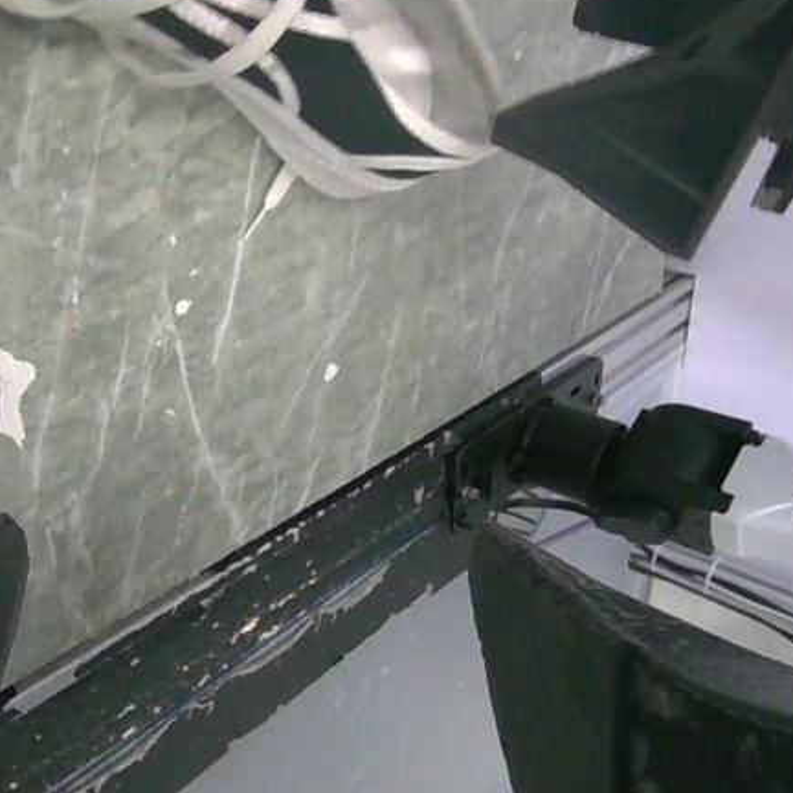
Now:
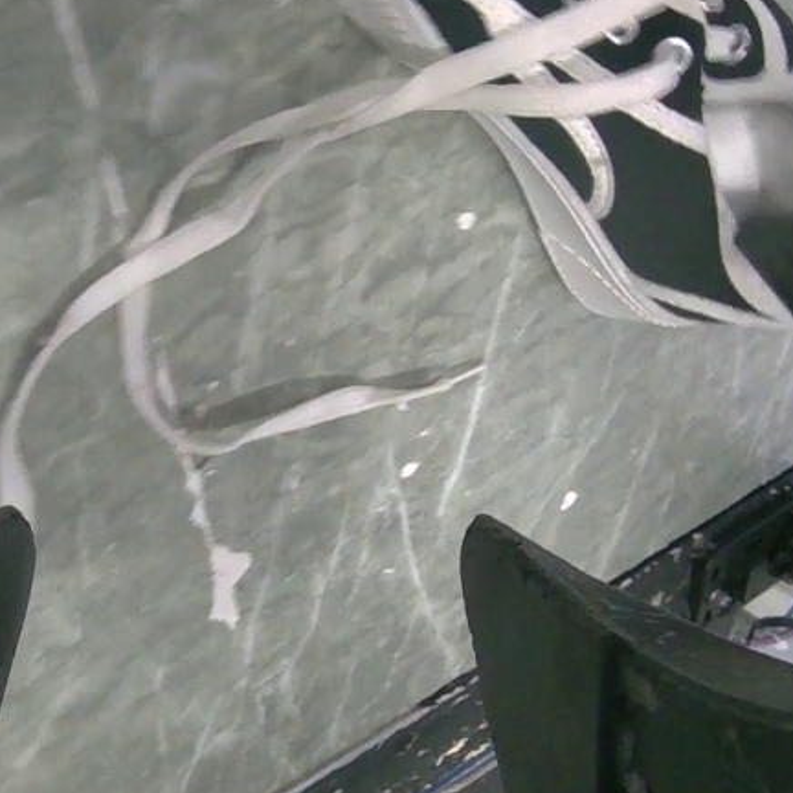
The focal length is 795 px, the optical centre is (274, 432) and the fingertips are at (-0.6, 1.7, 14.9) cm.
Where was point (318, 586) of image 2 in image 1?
[103, 415]
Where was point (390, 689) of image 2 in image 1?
[179, 547]
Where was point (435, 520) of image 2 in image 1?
[210, 366]
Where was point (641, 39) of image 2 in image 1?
out of view
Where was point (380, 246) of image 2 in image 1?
[142, 77]
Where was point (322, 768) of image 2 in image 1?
[117, 629]
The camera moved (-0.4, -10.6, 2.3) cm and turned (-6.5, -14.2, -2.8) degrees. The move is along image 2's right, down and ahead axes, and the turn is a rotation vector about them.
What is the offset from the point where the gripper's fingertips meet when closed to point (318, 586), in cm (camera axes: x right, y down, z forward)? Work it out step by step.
Match in image 1: (103, 415)
Lens distortion: small
Corrected for the turn = (103, 415) rotated by (6.5, 14.2, 2.8) degrees = (305, 322)
Shift in y = 322 - 586 = -264 px
Pixels from centre = 322 - 432 = -110 px
Depth = (focal length × move down - pixels from centre × move ahead) / shift = (795 × (-10.6) - (-110) × 2.3) / (-264) = (-8427 - (-253)) / (-264) = -8174 / (-264) = 31.0 cm
Right of the camera = (x - centre x) × depth / focal length = (318 - 274) × 31.0 / 795 = 1.7 cm
Down from the camera = (y - centre y) × depth / focal length = (586 - 432) × 31.0 / 795 = 6.0 cm
Offset = (right, down, depth) - fingertips = (1.7, 6.0, 31.0) - (-0.6, 1.7, 14.9) = (2.3, 4.3, 16.1) cm
If I closed now, would that point be between the fingertips? no
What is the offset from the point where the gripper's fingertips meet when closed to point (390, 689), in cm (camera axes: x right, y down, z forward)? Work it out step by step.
Match in image 1: (179, 547)
Lens distortion: small
Corrected for the turn = (179, 547) rotated by (6.5, 14.2, 2.8) degrees = (374, 456)
Shift in y = 456 - 689 = -233 px
Pixels from centre = 456 - 432 = 24 px
Depth = (focal length × move down - pixels from centre × move ahead) / shift = (795 × (-10.6) - 24 × 2.3) / (-233) = (-8427 - 55.2) / (-233) = -8482.2 / (-233) = 36.4 cm
Right of the camera = (x - centre x) × depth / focal length = (390 - 274) × 36.4 / 795 = 5.3 cm
Down from the camera = (y - centre y) × depth / focal length = (689 - 432) × 36.4 / 795 = 11.8 cm
Offset = (right, down, depth) - fingertips = (5.3, 11.8, 36.4) - (-0.6, 1.7, 14.9) = (5.9, 10.1, 21.5) cm
If I closed now, would that point be between the fingertips? no
